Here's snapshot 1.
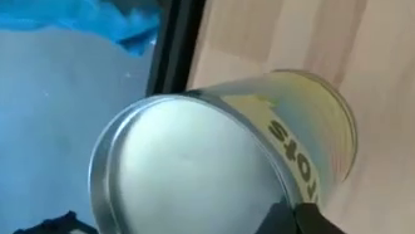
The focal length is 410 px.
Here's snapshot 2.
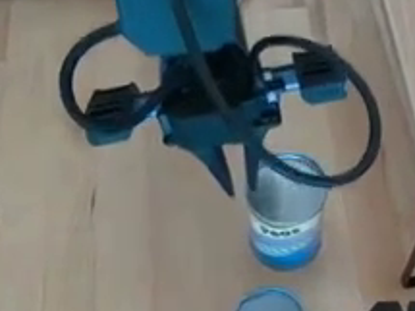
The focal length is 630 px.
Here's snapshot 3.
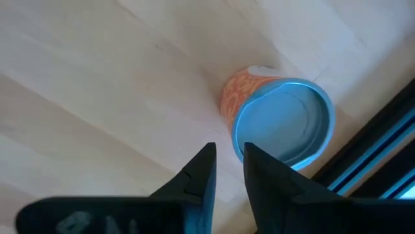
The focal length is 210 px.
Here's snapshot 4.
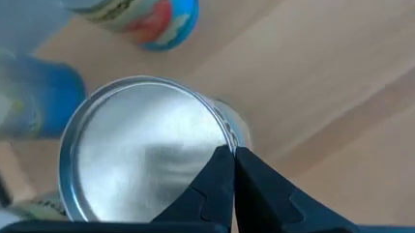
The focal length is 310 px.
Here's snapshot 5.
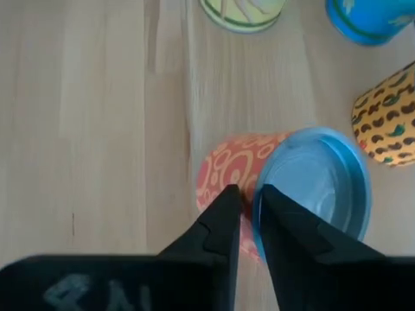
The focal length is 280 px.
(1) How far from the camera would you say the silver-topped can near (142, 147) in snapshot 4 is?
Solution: 0.127m.
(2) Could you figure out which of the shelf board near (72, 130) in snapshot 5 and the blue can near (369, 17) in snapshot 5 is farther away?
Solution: The shelf board.
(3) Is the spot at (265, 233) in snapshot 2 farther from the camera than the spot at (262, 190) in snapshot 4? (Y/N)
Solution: Y.
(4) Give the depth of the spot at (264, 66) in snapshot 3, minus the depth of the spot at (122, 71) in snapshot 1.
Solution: -1.144m.
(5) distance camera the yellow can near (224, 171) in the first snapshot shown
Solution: 0.116m.
